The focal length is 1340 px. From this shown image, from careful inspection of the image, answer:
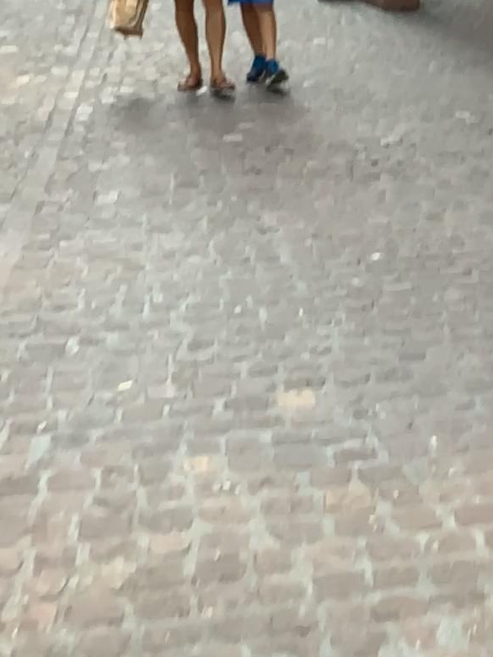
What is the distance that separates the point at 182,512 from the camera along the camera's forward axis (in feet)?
9.30

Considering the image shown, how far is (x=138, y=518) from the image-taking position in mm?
2818

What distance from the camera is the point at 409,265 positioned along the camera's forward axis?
14.1 ft

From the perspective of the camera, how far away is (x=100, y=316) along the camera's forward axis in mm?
3974

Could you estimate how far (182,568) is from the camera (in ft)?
8.61

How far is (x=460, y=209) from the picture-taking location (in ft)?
16.0

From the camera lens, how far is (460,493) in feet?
9.28

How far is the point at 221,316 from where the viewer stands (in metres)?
3.93
